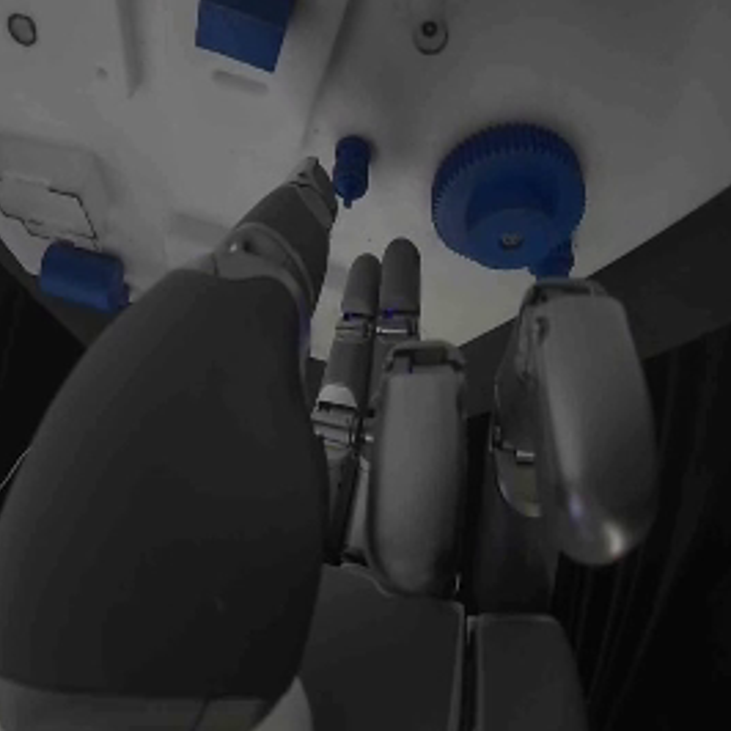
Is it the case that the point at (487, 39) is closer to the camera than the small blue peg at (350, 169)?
Yes.
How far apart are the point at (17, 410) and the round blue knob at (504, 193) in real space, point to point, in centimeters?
~141.0 centimeters.
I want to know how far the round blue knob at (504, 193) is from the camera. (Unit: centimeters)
~12.7 centimeters.
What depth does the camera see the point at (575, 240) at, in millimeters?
~166 millimeters.
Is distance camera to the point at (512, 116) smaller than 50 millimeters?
No.
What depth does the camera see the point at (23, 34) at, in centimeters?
~6.8 centimeters.
